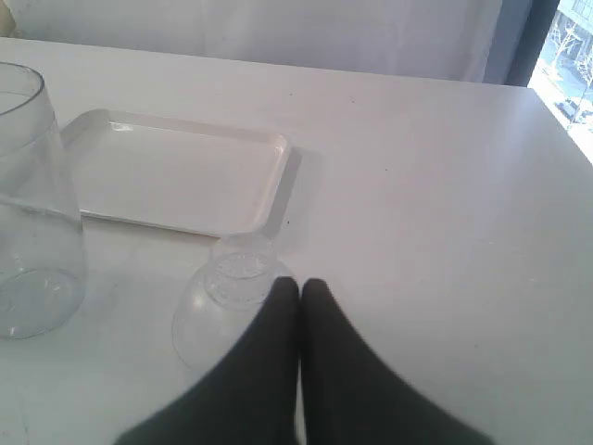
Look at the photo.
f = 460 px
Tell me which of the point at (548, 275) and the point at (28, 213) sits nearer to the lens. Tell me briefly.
the point at (28, 213)
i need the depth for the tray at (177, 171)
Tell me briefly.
0.463 m or so.
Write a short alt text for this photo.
A dark gripper reaches over a white table holding a clear container, a clear domed piece and a pale tray.
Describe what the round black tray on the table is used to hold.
The tray on the table is actually rectangular and white, and it isn't holding anything.
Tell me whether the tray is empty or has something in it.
The tray is empty.
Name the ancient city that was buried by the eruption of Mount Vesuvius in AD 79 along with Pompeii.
Herculaneum
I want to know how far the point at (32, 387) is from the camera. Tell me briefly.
Close to 0.274 m.
